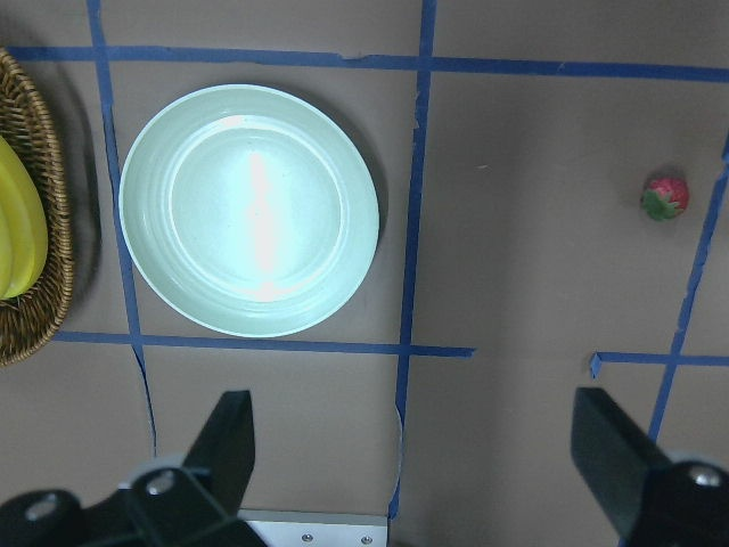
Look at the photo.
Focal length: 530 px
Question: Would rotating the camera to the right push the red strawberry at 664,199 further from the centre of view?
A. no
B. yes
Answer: A

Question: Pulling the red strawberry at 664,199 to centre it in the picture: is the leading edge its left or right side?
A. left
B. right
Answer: A

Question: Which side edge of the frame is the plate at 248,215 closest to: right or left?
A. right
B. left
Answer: B

